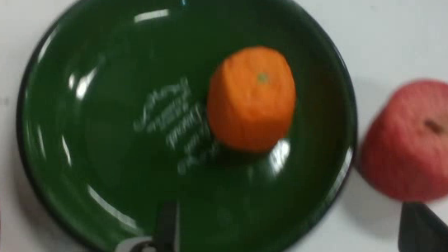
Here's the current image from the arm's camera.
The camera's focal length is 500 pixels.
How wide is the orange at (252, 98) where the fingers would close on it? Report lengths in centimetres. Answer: Roughly 6.0cm.
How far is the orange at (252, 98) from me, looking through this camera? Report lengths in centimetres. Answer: Roughly 31.3cm.
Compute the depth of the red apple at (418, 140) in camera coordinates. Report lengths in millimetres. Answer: Roughly 299mm.
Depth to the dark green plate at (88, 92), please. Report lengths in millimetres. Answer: Roughly 350mm.
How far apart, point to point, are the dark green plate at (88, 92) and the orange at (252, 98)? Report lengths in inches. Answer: Roughly 4.6in.
